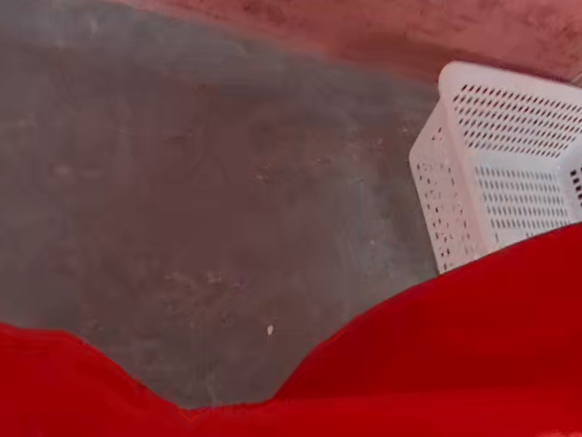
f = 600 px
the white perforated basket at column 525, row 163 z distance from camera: 75.6 cm
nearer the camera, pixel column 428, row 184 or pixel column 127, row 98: pixel column 127, row 98
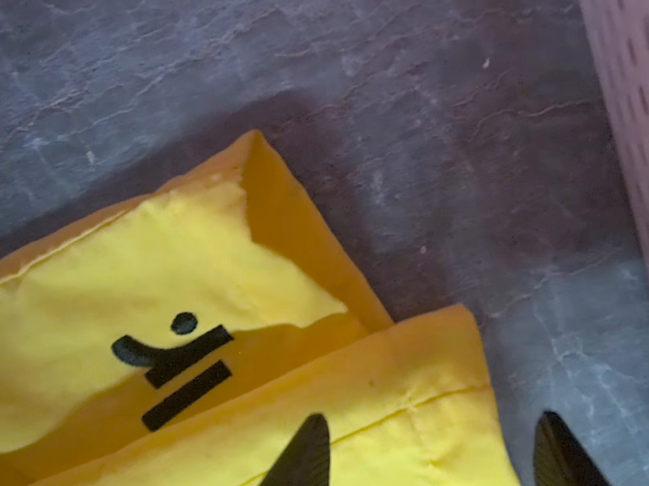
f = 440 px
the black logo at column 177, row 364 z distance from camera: 14.5 cm
